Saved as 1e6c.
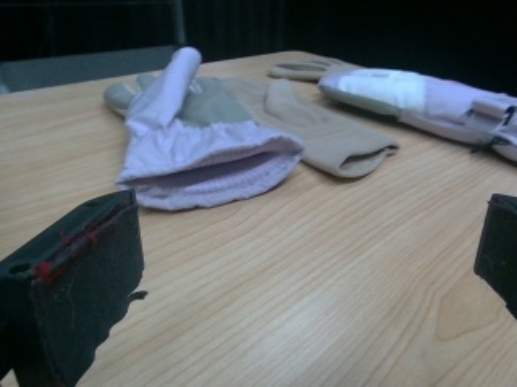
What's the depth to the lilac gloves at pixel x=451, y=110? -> 298 millimetres
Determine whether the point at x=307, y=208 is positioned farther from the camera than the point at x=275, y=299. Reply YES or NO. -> YES
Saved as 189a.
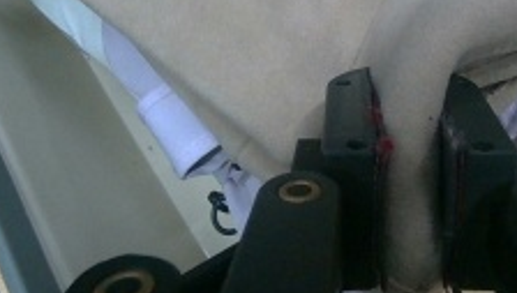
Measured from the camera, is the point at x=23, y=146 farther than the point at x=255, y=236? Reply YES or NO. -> YES
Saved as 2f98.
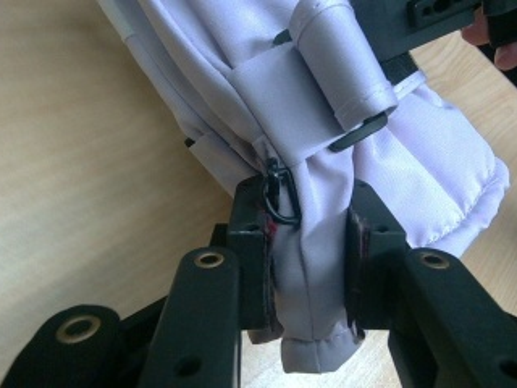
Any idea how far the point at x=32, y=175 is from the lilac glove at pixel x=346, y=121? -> 139 millimetres
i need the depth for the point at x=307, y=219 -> 87 millimetres
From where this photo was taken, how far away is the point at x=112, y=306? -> 141 millimetres
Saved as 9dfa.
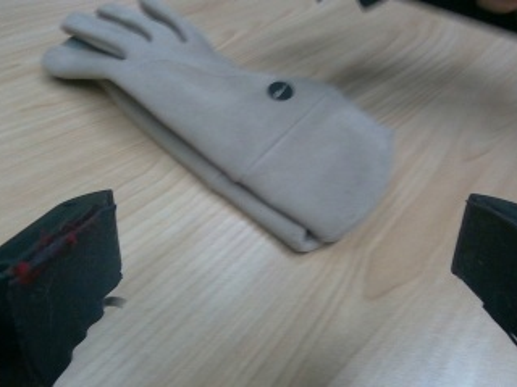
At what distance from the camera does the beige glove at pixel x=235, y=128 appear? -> 186 millimetres
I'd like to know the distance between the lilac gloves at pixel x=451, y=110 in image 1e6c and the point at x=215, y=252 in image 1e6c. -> 244 millimetres
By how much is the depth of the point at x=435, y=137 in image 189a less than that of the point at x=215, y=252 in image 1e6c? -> 107 millimetres
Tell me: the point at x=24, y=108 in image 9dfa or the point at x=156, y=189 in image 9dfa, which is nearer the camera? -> The point at x=156, y=189 in image 9dfa
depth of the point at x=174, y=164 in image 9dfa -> 198 millimetres
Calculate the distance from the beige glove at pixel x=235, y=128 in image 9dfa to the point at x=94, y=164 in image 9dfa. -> 81 millimetres
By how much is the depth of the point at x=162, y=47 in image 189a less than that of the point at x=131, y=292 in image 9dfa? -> 33 millimetres
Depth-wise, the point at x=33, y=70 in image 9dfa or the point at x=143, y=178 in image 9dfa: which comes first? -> The point at x=143, y=178 in image 9dfa
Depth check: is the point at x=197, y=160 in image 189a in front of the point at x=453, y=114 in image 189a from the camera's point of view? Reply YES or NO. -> NO
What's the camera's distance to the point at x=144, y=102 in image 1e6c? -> 280 millimetres
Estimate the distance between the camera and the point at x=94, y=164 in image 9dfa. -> 192 millimetres
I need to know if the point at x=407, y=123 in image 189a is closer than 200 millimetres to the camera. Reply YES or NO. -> YES
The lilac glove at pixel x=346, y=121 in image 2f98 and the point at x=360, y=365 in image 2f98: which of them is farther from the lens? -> The point at x=360, y=365 in image 2f98
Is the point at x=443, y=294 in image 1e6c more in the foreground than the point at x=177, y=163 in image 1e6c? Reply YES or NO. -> YES
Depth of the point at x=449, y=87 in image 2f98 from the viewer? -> 318 millimetres
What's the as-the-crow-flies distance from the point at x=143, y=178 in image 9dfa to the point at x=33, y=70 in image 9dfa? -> 145 millimetres
